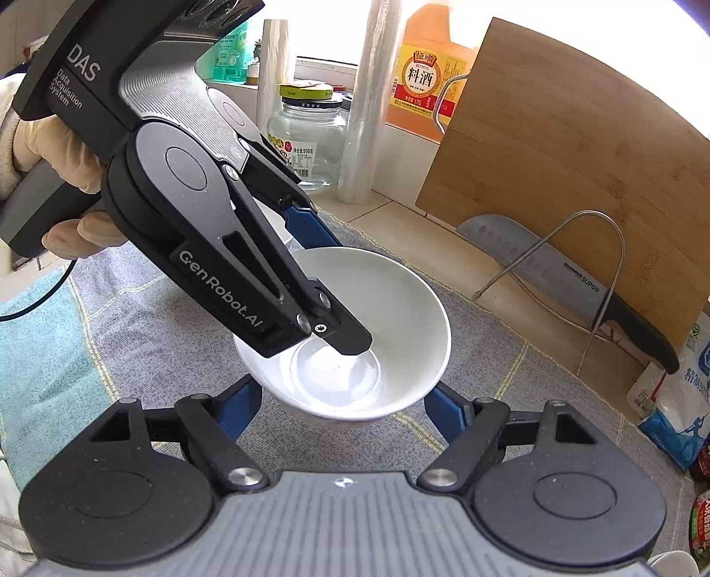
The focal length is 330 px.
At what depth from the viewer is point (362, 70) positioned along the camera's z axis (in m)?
0.324

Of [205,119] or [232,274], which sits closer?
[232,274]

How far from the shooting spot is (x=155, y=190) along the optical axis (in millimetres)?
71

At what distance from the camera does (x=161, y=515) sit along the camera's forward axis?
0.132 feet

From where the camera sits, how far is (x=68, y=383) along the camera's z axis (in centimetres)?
19.4

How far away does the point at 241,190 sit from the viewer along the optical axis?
11.4 cm

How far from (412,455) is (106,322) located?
0.921 feet

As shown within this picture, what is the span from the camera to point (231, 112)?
0.150 m

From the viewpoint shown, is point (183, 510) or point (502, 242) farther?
point (502, 242)

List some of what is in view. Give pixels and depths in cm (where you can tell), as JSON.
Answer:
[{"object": "bowl", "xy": [391, 302], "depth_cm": 18.0}, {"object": "glass jar", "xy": [306, 133]}]

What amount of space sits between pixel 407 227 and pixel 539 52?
0.285 metres

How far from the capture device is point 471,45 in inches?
11.60

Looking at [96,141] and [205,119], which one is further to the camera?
[205,119]

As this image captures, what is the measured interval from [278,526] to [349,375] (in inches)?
5.03

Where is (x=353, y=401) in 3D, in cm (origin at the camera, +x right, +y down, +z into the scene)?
(0.5, 4.9, 15.8)

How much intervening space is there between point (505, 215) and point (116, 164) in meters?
0.328

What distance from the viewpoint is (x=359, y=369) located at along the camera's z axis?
6.74 inches

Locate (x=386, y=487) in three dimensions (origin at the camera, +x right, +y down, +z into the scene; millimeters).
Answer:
(7, 32, 51)
